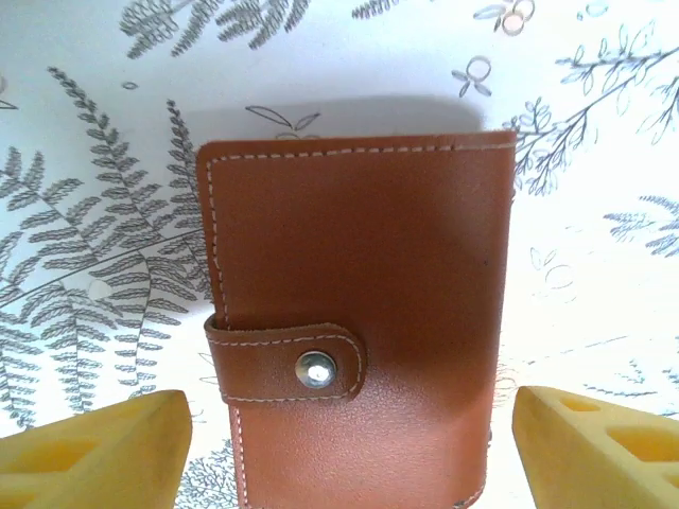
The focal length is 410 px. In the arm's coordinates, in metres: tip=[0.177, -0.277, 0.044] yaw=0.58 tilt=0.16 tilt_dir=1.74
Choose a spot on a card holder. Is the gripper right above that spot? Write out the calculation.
Card holder: at (360, 319)
Where the gripper would land: (348, 387)
Offset right in the picture: about 0.003 m
Offset up in the picture: about 0.017 m
Picture right, in the arm's axes = (cos(yaw), sin(yaw)) = (cos(0.58), sin(0.58)) = (0.836, 0.548)
Picture up, in the arm's axes = (-sin(yaw), cos(yaw)) = (-0.548, 0.836)
Move = offset right * picture right + offset up * picture up = 0.003 * (0.836, 0.548) + 0.017 * (-0.548, 0.836) = (-0.007, 0.016) m
Goal = tip + move = (0.177, -0.277) + (-0.007, 0.016) = (0.170, -0.261) m
Length of the move = sqrt((-0.007)^2 + 0.016^2) = 0.017 m
Lined up (within 0.02 m)? 0.017 < 0.02, so yes
